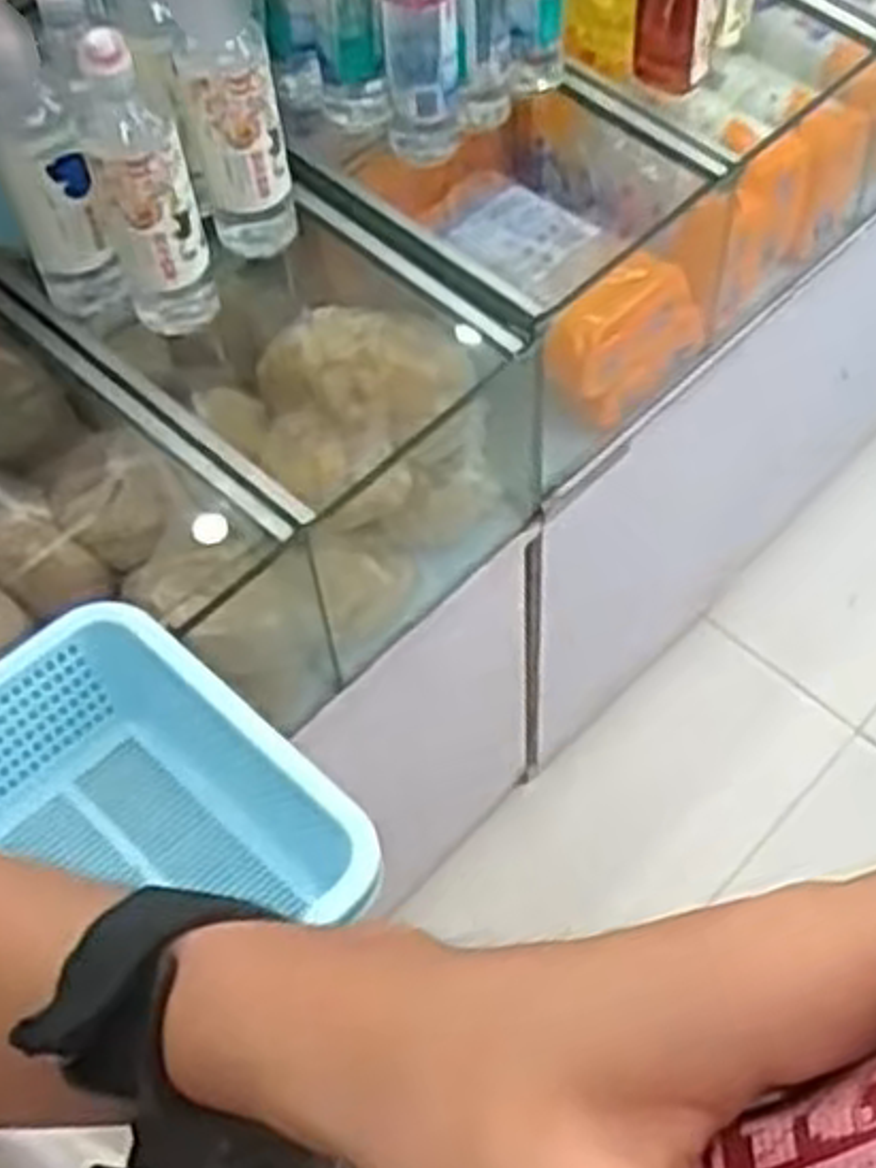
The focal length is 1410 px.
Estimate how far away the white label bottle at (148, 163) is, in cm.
98.7
